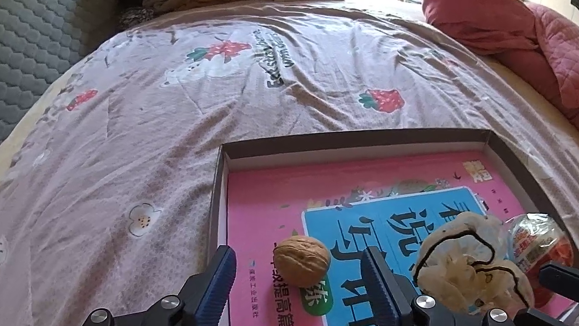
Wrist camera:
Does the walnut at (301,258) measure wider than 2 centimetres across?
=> Yes
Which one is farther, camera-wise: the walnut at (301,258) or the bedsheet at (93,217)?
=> bedsheet
